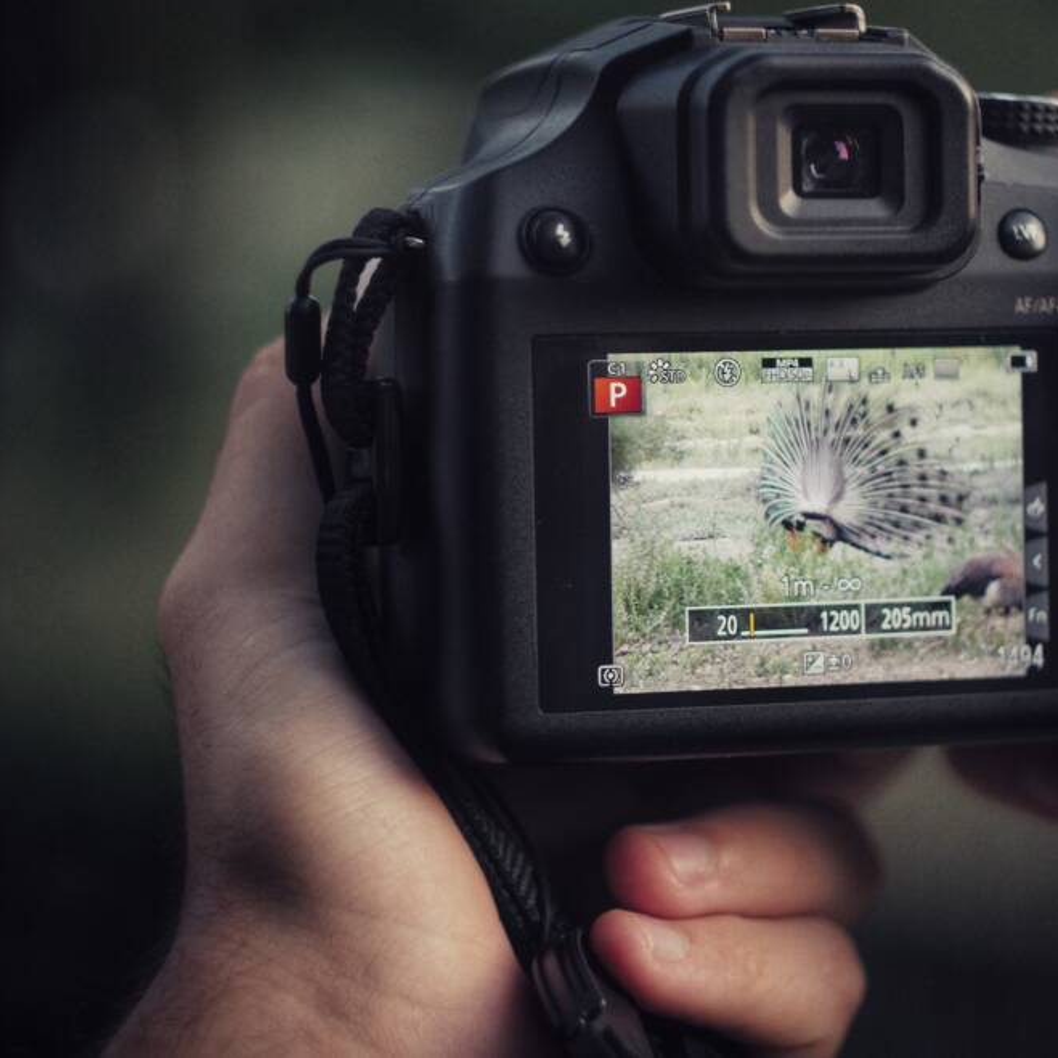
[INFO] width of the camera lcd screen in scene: 0.060 m.
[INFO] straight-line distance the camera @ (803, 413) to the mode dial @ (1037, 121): 0.061 m.
